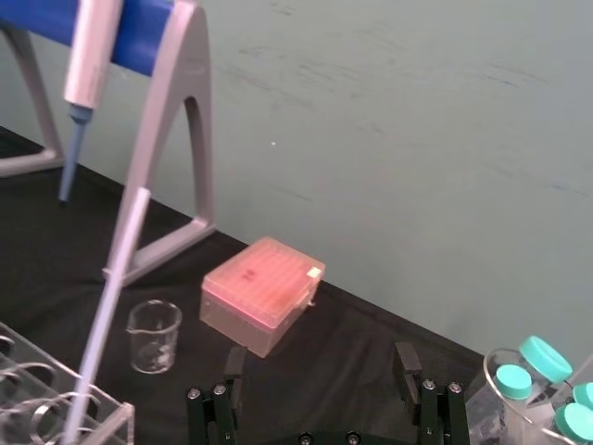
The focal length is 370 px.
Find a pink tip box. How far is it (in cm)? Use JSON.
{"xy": [254, 296], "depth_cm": 33.8}
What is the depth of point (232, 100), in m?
0.735
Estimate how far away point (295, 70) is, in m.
0.665
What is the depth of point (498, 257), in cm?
64.4
